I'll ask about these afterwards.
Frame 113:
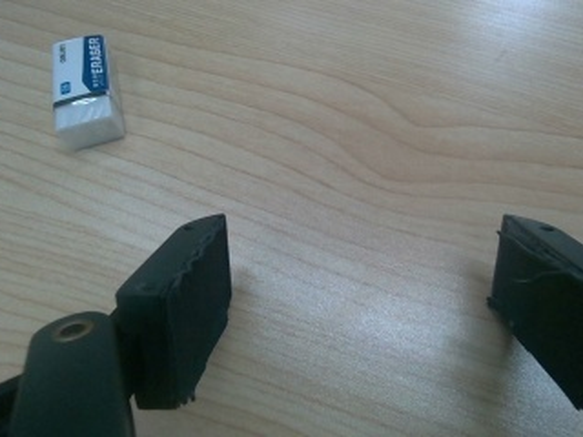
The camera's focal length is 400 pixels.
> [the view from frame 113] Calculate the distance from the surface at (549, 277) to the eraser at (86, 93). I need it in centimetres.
14.0 cm
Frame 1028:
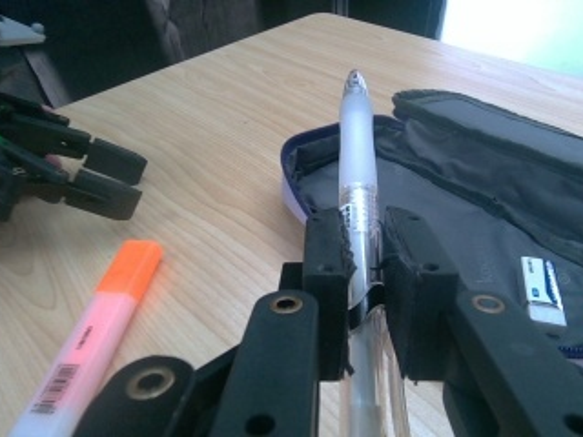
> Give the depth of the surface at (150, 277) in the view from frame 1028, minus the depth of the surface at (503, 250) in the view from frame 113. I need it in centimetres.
16.5 cm
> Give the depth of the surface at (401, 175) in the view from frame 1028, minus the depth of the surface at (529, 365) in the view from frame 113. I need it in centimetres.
19.5 cm
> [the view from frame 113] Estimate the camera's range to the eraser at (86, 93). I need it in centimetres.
13.4 cm
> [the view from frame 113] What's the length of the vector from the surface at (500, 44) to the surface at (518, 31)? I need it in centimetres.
1.2 cm
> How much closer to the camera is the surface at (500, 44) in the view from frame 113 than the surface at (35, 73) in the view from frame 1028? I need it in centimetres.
88.1 cm
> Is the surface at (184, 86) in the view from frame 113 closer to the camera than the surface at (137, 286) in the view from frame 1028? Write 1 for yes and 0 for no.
1
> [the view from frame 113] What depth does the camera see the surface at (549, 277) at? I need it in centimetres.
6.8 cm
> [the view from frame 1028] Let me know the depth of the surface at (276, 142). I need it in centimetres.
35.2 cm
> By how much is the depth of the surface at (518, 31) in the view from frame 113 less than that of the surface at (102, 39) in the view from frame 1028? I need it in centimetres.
92.1 cm
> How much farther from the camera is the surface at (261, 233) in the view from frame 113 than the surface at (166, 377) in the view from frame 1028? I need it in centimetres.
5.9 cm
